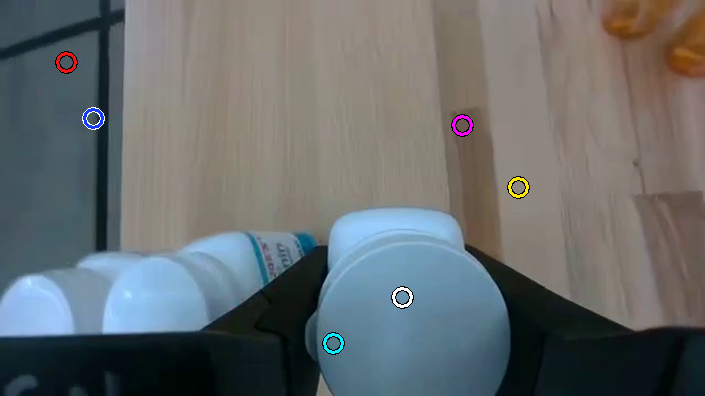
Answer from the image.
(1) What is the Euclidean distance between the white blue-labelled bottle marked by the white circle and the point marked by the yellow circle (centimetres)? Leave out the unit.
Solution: 24.7
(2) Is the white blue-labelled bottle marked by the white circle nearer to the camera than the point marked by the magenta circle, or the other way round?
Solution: white blue-labelled bottle marked by the white circle
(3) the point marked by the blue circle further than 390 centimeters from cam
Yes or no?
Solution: no
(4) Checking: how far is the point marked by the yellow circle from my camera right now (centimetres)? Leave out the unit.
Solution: 28.3
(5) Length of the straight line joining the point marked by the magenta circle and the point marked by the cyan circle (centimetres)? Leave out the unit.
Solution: 26.7
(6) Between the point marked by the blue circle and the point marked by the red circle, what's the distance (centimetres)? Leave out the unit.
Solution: 35.5
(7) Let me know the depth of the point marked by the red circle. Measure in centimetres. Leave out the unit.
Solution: 165.4
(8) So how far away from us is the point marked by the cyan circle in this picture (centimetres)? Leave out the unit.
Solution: 7.1
